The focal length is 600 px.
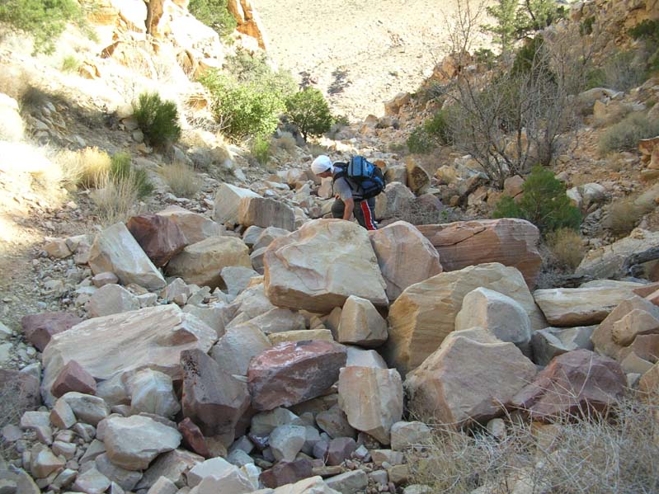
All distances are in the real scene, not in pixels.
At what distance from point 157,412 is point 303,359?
90 centimetres

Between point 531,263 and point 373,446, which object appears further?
point 531,263

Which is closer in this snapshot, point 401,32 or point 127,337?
point 127,337

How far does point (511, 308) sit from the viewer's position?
155 inches

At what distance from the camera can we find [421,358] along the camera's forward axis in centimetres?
414

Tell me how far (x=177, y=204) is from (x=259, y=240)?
2207 mm

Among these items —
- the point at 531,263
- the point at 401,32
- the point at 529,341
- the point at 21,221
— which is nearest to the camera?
the point at 529,341

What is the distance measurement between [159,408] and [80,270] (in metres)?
3.07

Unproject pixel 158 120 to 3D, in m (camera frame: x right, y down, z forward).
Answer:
(-3.14, -2.32, 10.95)

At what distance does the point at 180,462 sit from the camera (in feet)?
10.0

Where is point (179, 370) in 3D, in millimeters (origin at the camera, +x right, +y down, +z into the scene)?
(-941, 776, 3732)

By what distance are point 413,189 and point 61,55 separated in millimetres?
7823

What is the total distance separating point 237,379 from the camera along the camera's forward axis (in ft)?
11.8

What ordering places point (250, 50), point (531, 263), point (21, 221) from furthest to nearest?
point (250, 50)
point (21, 221)
point (531, 263)

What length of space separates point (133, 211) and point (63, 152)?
1.93 m

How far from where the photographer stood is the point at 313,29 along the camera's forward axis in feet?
144

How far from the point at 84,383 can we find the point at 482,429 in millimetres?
2380

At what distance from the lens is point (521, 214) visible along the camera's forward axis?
7685mm

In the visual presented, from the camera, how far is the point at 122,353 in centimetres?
412

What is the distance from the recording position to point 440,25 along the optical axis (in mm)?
43287

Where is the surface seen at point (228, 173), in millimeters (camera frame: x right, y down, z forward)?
(-1904, -1389, 11264)

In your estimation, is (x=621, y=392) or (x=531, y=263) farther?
(x=531, y=263)

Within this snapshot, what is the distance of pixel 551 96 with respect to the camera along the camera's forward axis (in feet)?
34.9
